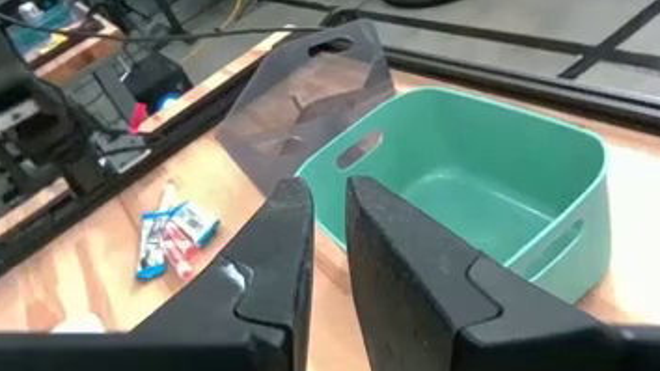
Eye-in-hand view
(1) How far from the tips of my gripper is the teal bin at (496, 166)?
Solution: Approximately 38 cm.
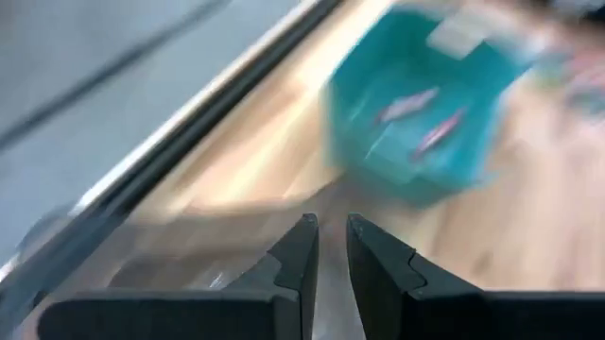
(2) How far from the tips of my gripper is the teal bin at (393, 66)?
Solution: Approximately 31 cm.
